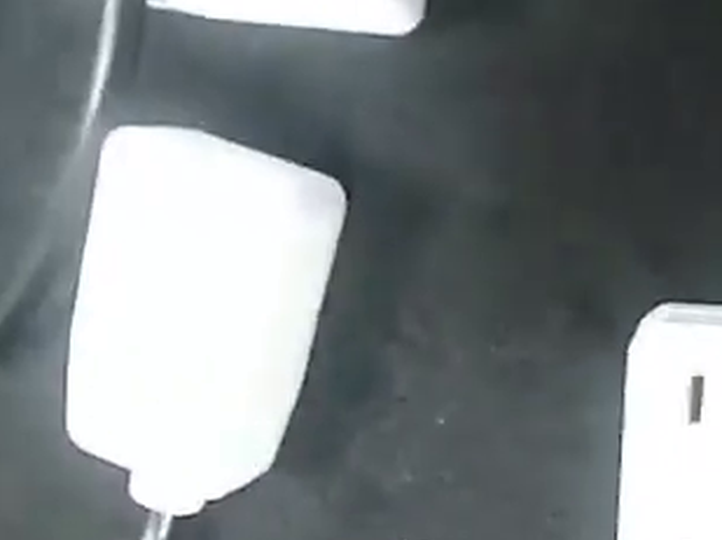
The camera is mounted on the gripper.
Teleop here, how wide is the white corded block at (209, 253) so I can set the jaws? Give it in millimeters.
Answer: About 34mm
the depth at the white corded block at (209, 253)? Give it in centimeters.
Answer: About 14.8cm
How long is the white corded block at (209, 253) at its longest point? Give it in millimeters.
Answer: About 58mm
